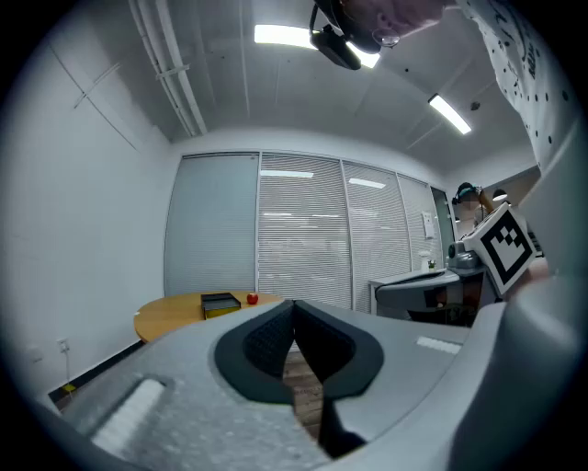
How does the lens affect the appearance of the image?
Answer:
The wide-angle lens produces strong curved distortion and darkened corners.
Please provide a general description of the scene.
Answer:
The photograph shows an indoor room with pale walls, ceiling lights and a row of glazed panels, some with blinds, viewed from behind a pair of dark gripper fingers. A wooden-topped table holding a dark tray stands to the left, and further furniture is visible to the right. A person is partly visible at the upper right, and a black-and-white square marker appears on the right side.
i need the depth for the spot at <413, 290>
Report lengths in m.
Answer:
0.11 metres
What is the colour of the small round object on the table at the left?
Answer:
Red.
